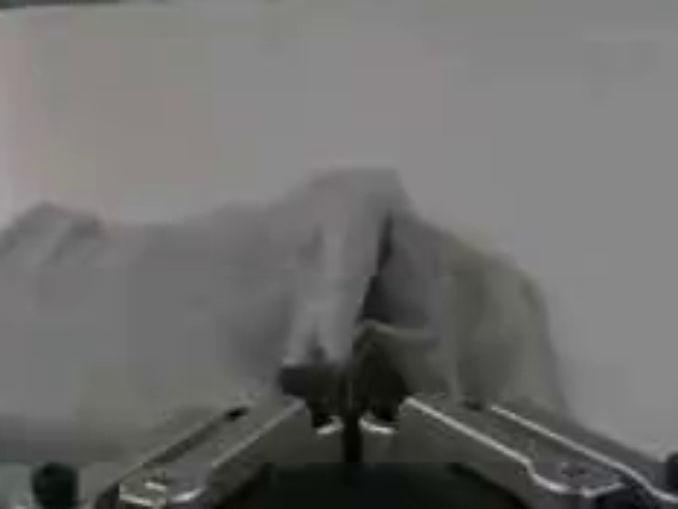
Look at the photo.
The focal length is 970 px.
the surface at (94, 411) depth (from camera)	23.9 centimeters
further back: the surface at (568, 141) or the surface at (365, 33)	the surface at (365, 33)
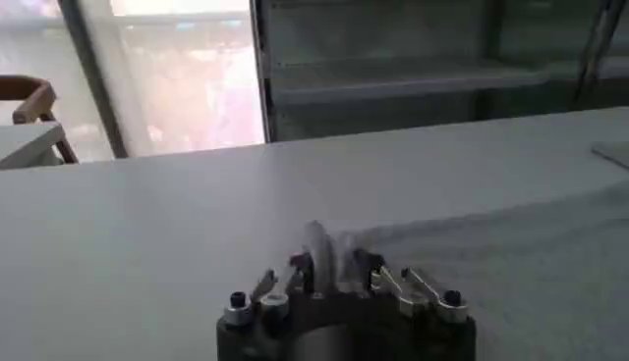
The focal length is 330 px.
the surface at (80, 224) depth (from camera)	26.0 centimeters
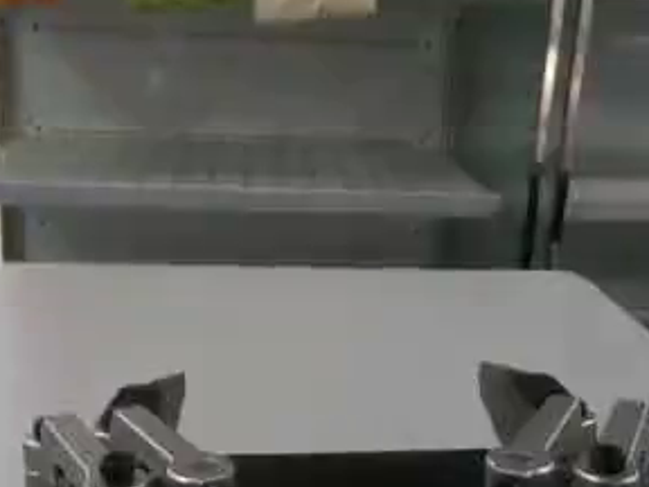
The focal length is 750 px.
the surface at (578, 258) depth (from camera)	165.5 centimeters
